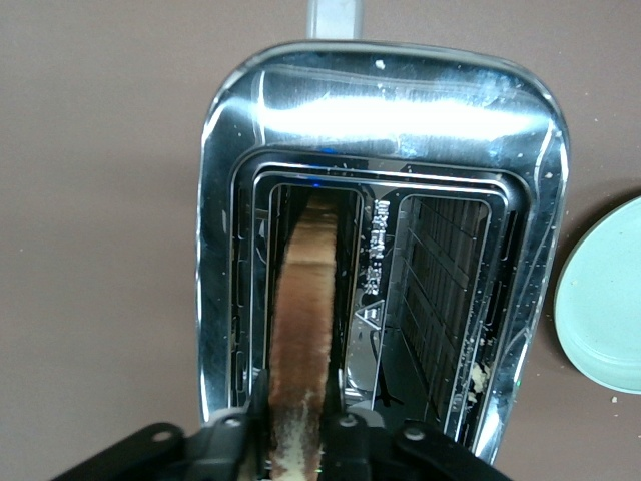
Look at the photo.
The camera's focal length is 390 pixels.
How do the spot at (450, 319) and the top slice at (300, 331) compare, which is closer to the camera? top slice at (300, 331)
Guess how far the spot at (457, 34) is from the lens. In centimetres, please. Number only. 30.0
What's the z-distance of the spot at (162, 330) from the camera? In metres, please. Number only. 0.373
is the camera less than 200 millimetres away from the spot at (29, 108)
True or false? False
